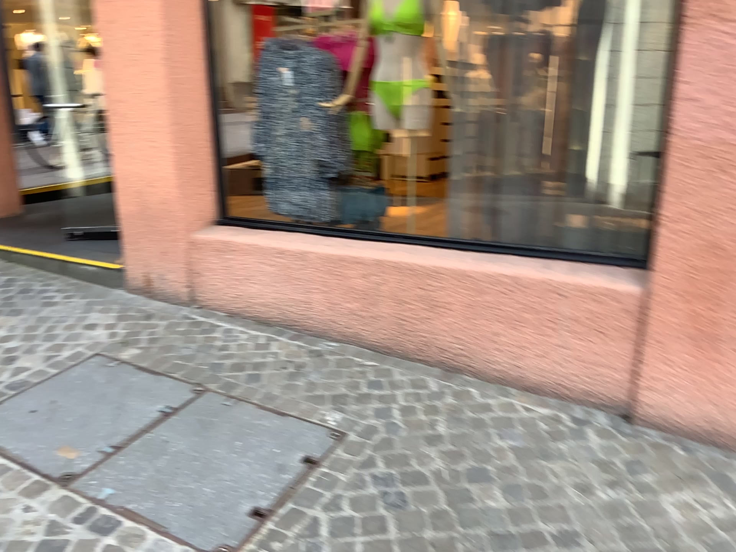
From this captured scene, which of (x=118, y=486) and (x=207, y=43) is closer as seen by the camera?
(x=118, y=486)

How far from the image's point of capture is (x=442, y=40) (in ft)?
9.88

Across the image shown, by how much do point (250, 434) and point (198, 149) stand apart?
1719 mm

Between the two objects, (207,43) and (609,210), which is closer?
(609,210)

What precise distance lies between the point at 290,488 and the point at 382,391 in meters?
0.71

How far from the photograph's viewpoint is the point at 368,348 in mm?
3035

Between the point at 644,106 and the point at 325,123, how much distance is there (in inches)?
68.4

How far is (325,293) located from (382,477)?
118 centimetres

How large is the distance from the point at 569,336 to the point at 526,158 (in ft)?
2.85

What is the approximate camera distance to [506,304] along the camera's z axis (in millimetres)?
2637

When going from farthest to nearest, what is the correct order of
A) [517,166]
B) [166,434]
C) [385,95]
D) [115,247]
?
[115,247] > [385,95] > [517,166] > [166,434]

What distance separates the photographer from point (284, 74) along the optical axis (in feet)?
11.7

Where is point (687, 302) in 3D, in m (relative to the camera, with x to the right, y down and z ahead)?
(1.19, 0.09, 2.23)

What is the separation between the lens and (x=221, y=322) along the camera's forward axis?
335 cm

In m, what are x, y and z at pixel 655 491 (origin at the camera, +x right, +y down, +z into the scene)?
(0.99, 0.73, 2.06)

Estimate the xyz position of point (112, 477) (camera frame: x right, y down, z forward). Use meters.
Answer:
(-0.87, 0.70, 2.12)

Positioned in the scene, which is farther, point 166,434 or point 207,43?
point 207,43

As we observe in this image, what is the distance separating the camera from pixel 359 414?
249 centimetres

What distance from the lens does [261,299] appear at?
330 centimetres

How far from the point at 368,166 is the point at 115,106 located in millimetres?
1548

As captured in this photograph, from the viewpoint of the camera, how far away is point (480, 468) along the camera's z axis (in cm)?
216

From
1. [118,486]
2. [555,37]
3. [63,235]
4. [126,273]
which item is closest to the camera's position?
[118,486]

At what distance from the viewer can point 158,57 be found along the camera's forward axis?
10.5 ft
